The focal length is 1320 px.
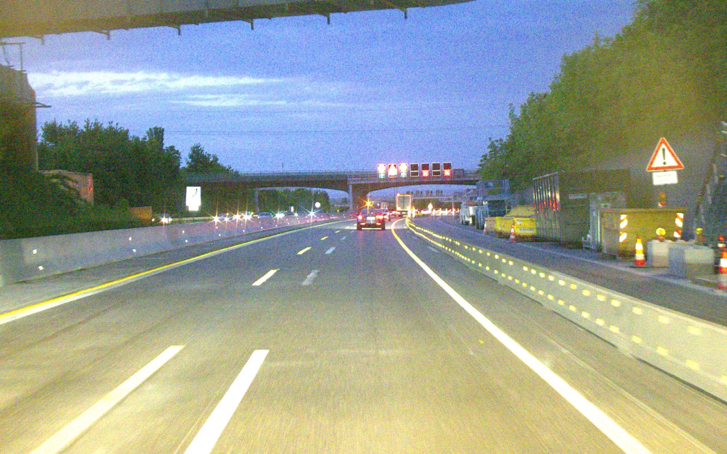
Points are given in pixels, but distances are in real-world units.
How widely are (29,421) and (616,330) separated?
732 cm

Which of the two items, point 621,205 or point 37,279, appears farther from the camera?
point 621,205

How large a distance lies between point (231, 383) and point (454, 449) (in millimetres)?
3520

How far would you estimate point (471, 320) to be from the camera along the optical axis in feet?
57.0

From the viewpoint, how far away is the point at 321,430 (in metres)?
8.97

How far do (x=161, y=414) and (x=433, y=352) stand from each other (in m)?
4.55

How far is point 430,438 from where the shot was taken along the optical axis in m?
8.68

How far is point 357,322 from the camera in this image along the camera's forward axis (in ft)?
55.9

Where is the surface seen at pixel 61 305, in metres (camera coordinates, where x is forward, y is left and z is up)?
(19.52, 4.46, -1.15)

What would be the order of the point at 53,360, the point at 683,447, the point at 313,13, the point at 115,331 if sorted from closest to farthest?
the point at 683,447 → the point at 53,360 → the point at 115,331 → the point at 313,13

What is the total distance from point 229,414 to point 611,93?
5972cm

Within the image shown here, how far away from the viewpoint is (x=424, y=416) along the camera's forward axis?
378 inches

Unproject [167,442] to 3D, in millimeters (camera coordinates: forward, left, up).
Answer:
(8436, 1248, -1366)

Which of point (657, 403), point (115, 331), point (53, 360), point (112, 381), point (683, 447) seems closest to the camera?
point (683, 447)

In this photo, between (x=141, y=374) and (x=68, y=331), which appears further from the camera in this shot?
(x=68, y=331)

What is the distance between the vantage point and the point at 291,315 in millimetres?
17956

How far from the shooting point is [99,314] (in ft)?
59.7

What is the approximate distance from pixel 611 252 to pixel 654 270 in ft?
24.0

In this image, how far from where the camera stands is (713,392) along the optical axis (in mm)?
10563

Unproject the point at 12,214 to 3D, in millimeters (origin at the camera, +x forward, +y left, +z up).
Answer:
(33332, 8867, 307)

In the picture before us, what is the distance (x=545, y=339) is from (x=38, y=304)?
8500mm

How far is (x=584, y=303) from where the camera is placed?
16804 millimetres

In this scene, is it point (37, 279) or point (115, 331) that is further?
point (37, 279)
